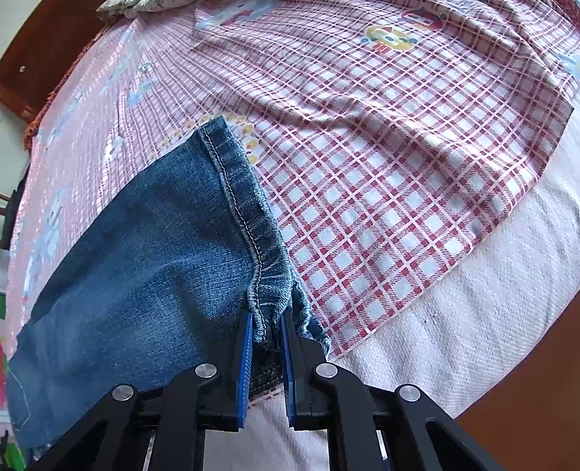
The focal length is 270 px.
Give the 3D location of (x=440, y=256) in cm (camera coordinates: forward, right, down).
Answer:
(11.1, 7.0, 0.8)

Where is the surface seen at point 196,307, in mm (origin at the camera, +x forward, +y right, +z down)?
(131, -48, 37)

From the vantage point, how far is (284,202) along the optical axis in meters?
0.152

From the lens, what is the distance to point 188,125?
221 mm

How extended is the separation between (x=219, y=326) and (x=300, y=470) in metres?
0.095

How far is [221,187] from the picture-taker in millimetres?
150

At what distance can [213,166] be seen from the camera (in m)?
0.157

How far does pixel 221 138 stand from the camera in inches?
6.45

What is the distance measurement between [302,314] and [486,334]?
9.2 cm

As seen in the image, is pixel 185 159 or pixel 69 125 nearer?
pixel 185 159

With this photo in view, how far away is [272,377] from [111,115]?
1.537 feet

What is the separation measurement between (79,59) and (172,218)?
1.456 meters

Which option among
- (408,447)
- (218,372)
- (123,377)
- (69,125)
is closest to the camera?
(408,447)

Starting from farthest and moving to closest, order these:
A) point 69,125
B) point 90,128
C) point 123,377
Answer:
point 69,125, point 90,128, point 123,377

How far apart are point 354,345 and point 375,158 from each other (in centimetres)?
9.6

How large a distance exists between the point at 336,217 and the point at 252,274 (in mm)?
51

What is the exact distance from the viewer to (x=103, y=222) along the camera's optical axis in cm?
16.8

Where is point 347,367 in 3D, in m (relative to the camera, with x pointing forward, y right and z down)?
(0.116, 0.028, 0.062)

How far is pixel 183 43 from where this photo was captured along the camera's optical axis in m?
0.321

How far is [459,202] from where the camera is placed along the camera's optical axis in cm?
11.3

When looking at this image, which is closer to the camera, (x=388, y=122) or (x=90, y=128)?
(x=388, y=122)

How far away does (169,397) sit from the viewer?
0.190 ft

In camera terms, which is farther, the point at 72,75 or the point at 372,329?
the point at 72,75
